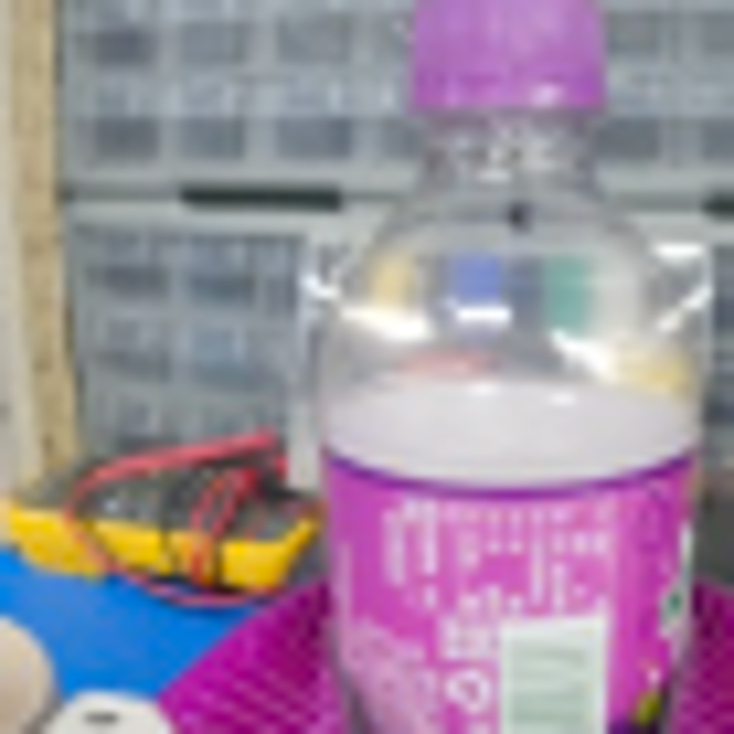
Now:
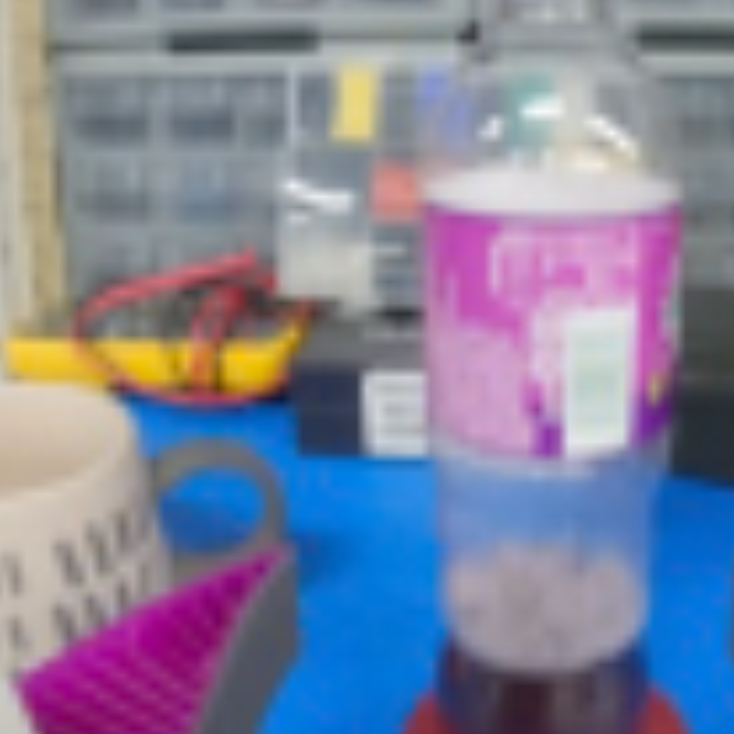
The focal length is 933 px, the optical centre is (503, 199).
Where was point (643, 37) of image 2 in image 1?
[712, 204]
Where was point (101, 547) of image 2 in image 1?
out of view
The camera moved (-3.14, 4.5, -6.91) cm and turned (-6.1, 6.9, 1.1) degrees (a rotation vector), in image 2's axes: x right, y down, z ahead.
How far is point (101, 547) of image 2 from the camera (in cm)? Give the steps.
In image 1: out of view, so can't triangulate
Depth ≈ 24.6 cm
